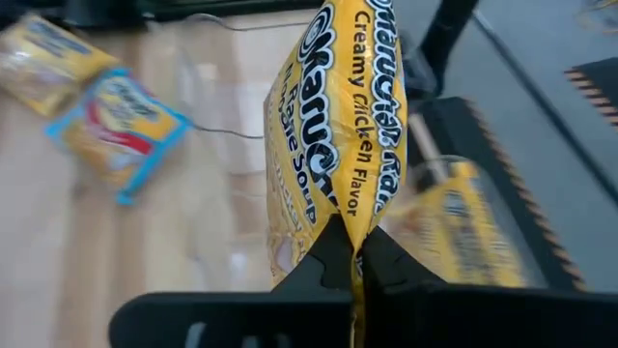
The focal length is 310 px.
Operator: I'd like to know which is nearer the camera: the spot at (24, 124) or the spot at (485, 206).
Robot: The spot at (485, 206)
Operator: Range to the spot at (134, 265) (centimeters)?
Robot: 32.3 centimeters
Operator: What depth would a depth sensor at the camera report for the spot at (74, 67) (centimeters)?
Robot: 40.8 centimeters
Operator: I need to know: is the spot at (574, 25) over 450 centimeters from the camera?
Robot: No
